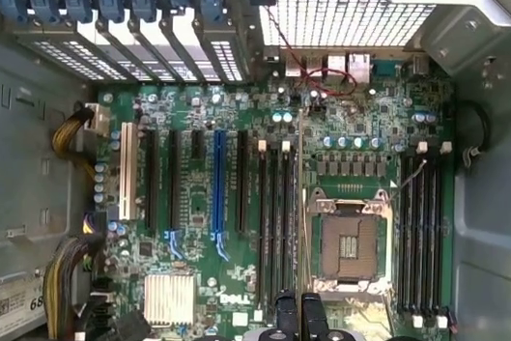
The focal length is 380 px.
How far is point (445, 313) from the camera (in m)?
0.319
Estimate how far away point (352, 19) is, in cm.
25.5
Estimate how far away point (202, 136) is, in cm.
33.8
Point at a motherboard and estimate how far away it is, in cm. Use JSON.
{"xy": [238, 194], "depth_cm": 33.6}
